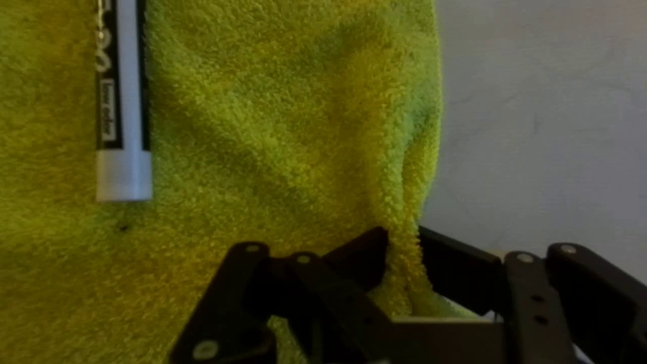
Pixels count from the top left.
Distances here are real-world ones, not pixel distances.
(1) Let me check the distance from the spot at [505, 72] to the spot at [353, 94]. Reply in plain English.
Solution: About 2.8 inches, straight-line.
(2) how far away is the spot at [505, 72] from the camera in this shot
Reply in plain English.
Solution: About 6.5 inches from the camera.
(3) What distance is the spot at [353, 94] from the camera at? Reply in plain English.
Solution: About 6.1 inches.
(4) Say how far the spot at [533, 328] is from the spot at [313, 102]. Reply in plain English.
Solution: ~4.5 inches
